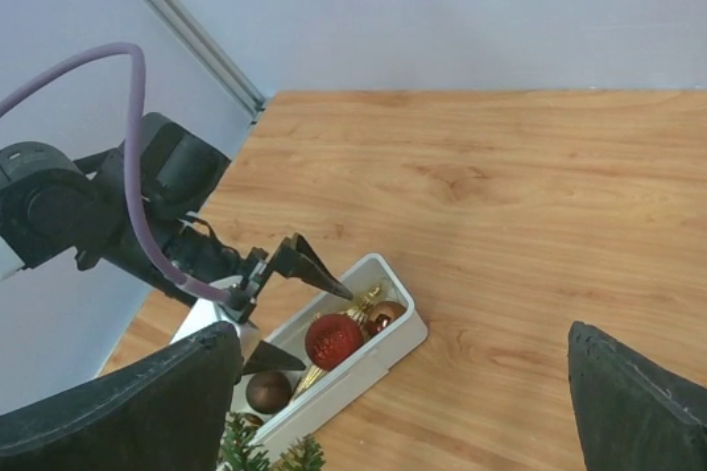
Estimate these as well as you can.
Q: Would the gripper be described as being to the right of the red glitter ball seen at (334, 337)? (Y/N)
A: Y
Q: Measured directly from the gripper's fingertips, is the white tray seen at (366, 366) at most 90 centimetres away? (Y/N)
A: Y
